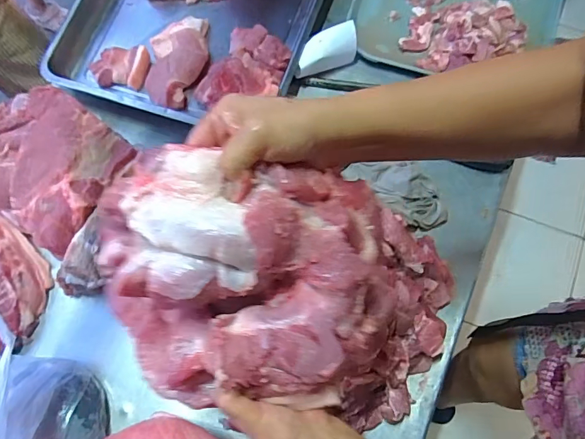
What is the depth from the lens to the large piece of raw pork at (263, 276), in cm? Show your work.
Edges: (98, 268), (390, 268)
Physical size across the view: about 24.4 cm
Size in the image = 390 - 98 = 292 px
Focal length: about 420 px
Distance = focal length * physical size / size in the image = 420 * 24.4 / 292 = 35.1 cm
